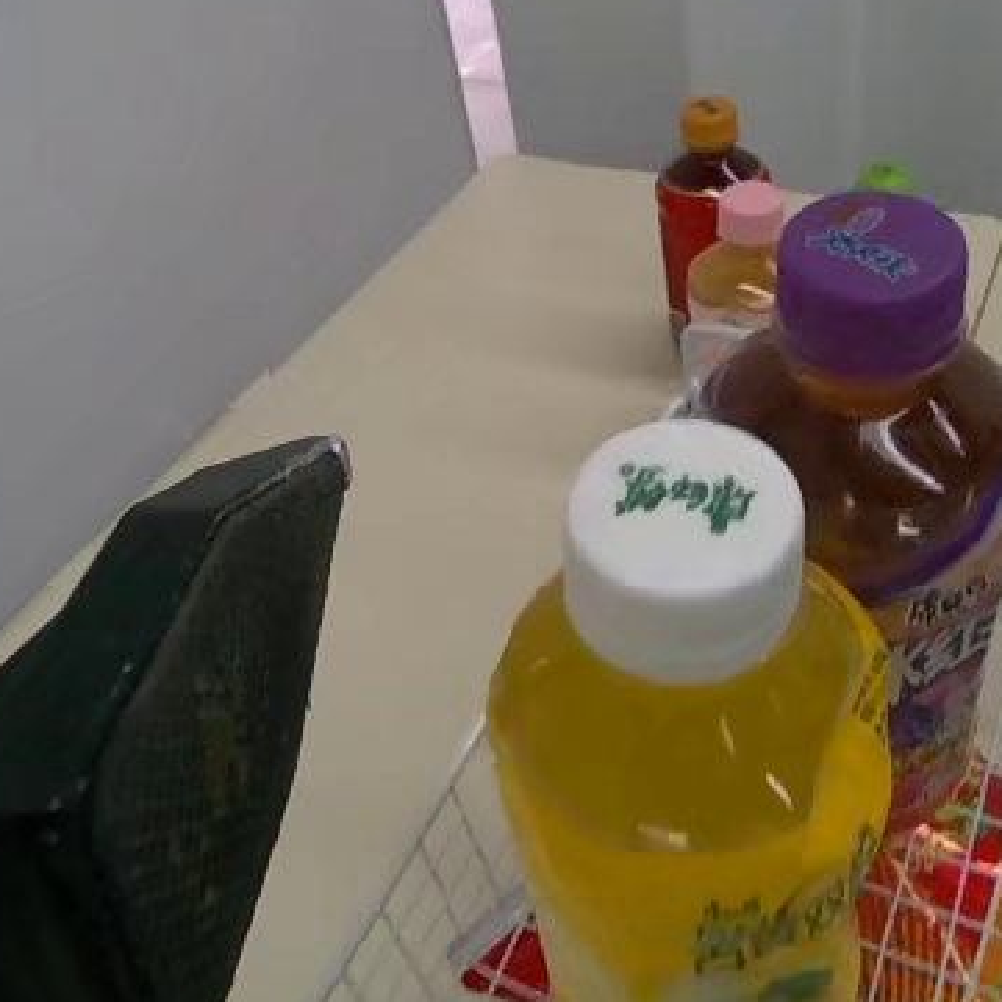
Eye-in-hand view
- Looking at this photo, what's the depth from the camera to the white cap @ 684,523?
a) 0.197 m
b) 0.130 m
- b)
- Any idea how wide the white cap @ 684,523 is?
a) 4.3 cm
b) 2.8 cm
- b)
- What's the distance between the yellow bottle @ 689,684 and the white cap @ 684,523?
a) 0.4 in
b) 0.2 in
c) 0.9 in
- c)
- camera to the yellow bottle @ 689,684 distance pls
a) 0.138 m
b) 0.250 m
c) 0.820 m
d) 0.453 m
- a)
